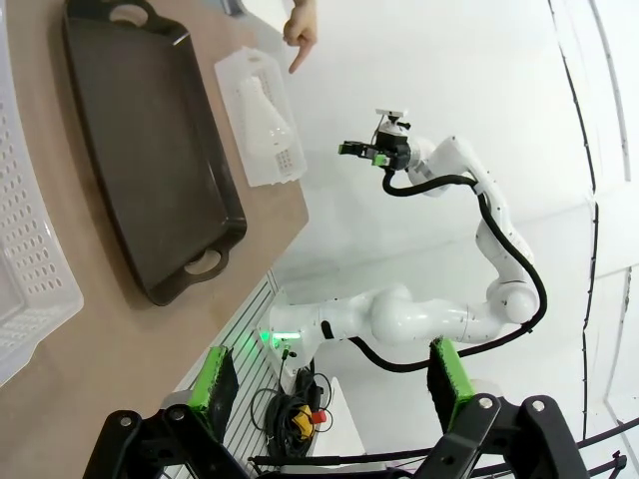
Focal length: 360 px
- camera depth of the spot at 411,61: 140.6 cm
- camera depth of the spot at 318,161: 172.4 cm
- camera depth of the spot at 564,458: 6.3 cm
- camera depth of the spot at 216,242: 55.6 cm
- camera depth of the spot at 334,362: 205.4 cm
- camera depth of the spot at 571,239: 153.2 cm
